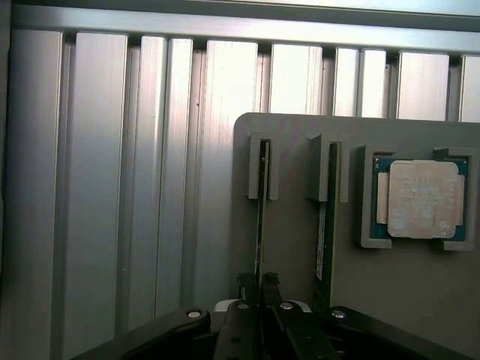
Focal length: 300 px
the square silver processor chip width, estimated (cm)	4.3
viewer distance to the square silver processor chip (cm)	16.1
